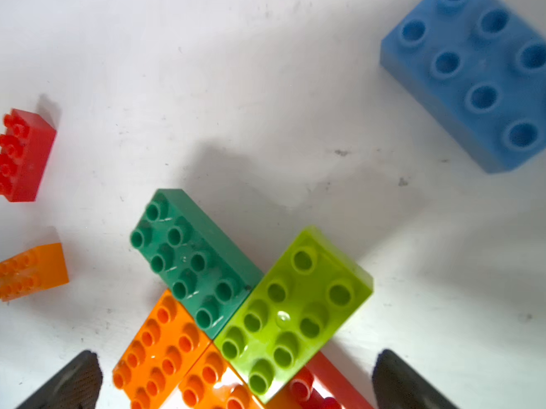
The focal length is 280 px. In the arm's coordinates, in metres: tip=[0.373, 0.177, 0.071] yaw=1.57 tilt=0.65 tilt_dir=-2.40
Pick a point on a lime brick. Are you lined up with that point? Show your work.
Lime brick: at (293, 304)
Spot straight below the gripper: (262, 338)
Error right in the image ~ 0.013 m
Error up in the image ~ 0.015 m
Image right, in the arm's axes = (cos(yaw), sin(yaw)) = (cos(1.57), sin(1.57)) = (0.001, 1.000)
Image up, in the arm's axes = (-sin(yaw), cos(yaw)) = (-1.000, 0.001)
Move = error right * image right + error up * image up = 0.013 * (0.001, 1.000) + 0.015 * (-1.000, 0.001) = (-0.015, 0.013) m
Target = tip + move = (0.373, 0.177) + (-0.015, 0.013) = (0.358, 0.190) m
Distance to move = sqrt((-0.015)**2 + 0.013**2) = 0.01985 m
Lined up (within 0.02 m)? 0.01985 < 0.02, so yes
